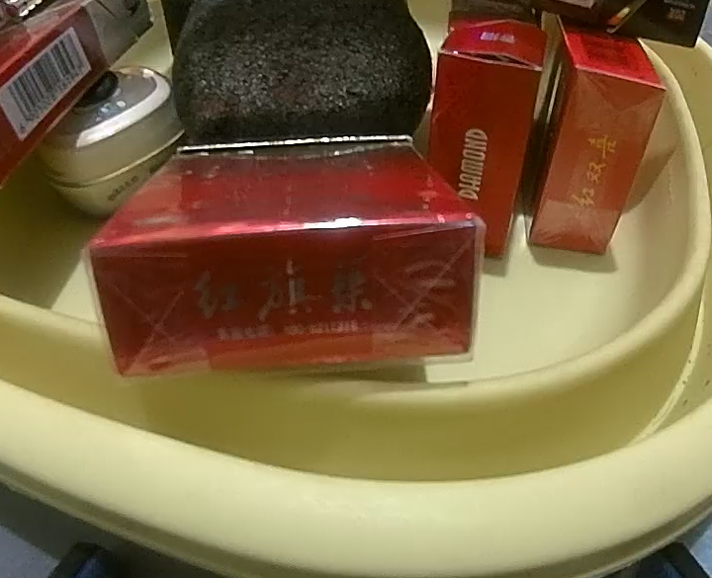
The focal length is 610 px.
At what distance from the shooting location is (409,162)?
115 millimetres

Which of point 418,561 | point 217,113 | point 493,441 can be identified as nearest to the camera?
point 418,561

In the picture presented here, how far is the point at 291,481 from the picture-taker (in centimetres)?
7.5

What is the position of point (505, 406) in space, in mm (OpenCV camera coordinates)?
(23, 18, 92)

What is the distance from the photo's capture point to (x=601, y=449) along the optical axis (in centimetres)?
10.5

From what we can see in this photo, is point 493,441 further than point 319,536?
Yes

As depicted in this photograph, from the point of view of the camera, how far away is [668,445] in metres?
0.084

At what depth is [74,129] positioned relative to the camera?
0.487 feet

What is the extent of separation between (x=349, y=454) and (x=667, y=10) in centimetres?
13.1

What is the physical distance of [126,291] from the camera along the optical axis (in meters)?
0.080

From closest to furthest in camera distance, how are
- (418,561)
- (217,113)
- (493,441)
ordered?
(418,561) < (493,441) < (217,113)

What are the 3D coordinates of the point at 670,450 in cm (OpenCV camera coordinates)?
(4.9, 2.4, 8.3)

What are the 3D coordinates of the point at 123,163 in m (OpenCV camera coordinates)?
(-0.062, -0.035, 0.154)

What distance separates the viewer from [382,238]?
0.270 feet

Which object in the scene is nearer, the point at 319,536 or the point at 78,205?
the point at 319,536

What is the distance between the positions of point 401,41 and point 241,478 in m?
0.108

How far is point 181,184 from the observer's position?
0.103 m

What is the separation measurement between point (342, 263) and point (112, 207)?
0.108 m

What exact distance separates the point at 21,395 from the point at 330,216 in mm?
55

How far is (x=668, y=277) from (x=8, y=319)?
0.472ft

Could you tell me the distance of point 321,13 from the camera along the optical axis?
0.440 feet

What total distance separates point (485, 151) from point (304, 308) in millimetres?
71

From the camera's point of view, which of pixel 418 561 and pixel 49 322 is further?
pixel 49 322
